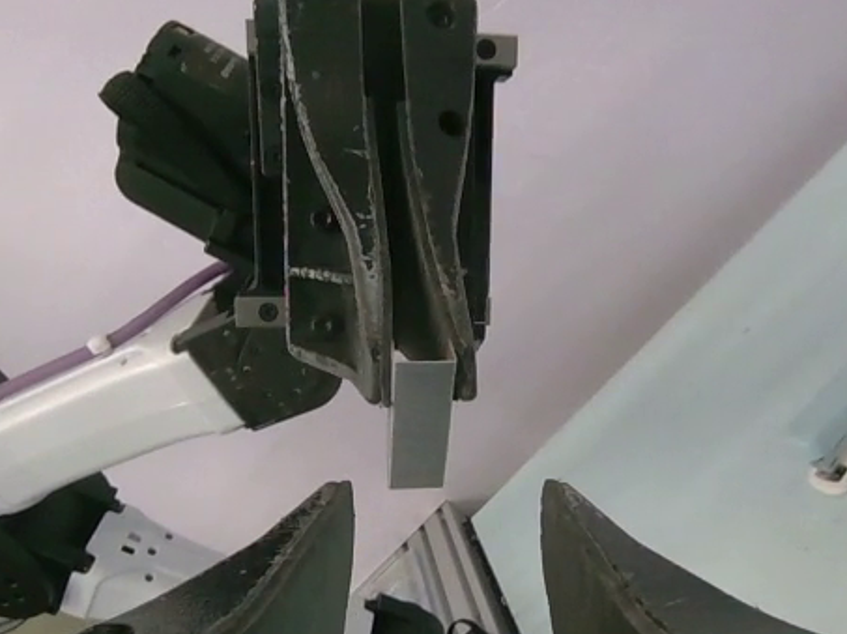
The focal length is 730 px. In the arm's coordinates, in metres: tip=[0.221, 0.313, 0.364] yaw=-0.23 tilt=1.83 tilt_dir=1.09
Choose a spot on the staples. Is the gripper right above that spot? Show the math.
Staples: at (421, 421)
Where the gripper would land: below the picture
Error right in the picture ≈ -0.001 m
Error up in the picture ≈ 0.020 m
Picture right, in the arm's axes = (cos(yaw), sin(yaw)) = (cos(-0.23), sin(-0.23)) = (0.974, -0.228)
Picture up, in the arm's axes = (-sin(yaw), cos(yaw)) = (0.228, 0.974)
Move = error right × picture right + error up × picture up = -0.001 × (0.974, -0.228) + 0.020 × (0.228, 0.974) = (0.004, 0.020) m
Goal = tip + move = (0.221, 0.313) + (0.004, 0.020) = (0.225, 0.333) m
Length of the move = √(0.004² + 0.020²) = 0.02040 m
Lined up (within 0.02 m)? 0.02040 ≥ 0.02, so no
